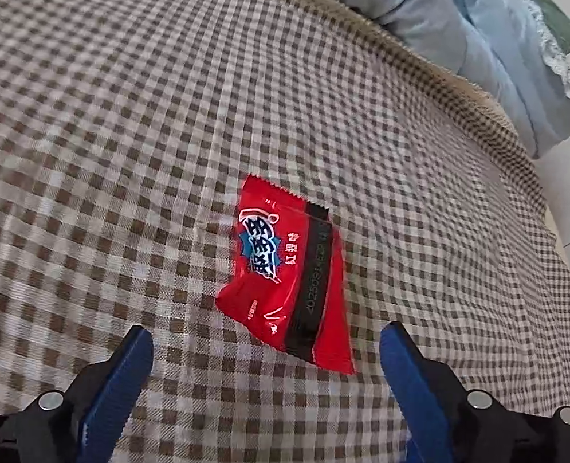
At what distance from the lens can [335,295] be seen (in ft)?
0.53

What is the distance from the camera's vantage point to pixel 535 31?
0.39 m

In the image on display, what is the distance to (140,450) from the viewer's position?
0.352 ft

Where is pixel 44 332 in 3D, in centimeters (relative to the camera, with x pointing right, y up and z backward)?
(-9.0, -3.8, -10.7)

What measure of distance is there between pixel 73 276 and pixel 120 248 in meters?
0.03

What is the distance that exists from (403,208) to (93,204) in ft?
0.73

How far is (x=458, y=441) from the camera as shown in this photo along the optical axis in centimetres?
6.2

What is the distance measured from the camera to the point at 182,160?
182 millimetres

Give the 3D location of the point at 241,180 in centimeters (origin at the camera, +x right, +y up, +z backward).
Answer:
(-2.5, 2.9, -19.8)

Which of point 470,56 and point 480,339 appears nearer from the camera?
point 480,339

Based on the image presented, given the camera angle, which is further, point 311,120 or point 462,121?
point 462,121

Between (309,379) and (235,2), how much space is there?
33.1cm

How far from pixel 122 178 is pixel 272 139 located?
10.5 centimetres

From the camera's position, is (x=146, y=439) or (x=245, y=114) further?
(x=245, y=114)

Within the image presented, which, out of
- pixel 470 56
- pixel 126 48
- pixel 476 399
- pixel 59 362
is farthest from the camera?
pixel 470 56

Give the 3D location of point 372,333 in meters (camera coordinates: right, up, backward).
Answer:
(0.052, -0.059, -0.198)

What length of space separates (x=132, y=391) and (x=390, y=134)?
31.0 cm

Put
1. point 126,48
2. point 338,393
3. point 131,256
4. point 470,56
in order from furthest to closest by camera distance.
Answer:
point 470,56
point 126,48
point 338,393
point 131,256

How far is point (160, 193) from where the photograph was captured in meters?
0.17

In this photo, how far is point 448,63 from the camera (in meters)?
0.41

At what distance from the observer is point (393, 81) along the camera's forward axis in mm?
369

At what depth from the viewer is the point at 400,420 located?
17.9 cm

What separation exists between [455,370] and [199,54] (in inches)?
11.92
